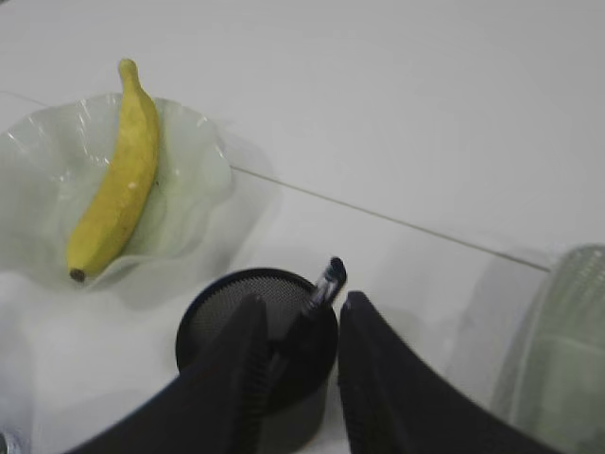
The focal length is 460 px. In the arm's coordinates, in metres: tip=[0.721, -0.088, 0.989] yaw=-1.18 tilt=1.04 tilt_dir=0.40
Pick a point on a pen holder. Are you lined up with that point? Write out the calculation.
Pen holder: at (297, 397)
Spot straight below the gripper: (298, 411)
Gap right in the image ≈ -0.001 m
Gap up in the image ≈ 0.005 m
Image right, in the arm's axes = (cos(yaw), sin(yaw)) = (cos(-1.18), sin(-1.18)) = (0.381, -0.925)
Image up, in the arm's axes = (-sin(yaw), cos(yaw)) = (0.925, 0.381)
Move = gap right · image right + gap up · image up = -0.001 · (0.381, -0.925) + 0.005 · (0.925, 0.381) = (0.004, 0.003) m
Target = tip + move = (0.721, -0.088) + (0.004, 0.003) = (0.725, -0.085) m
Length of the move = √(0.004² + 0.003²) = 0.005 m
Lined up (within 0.02 m)? 0.005 < 0.02, so yes
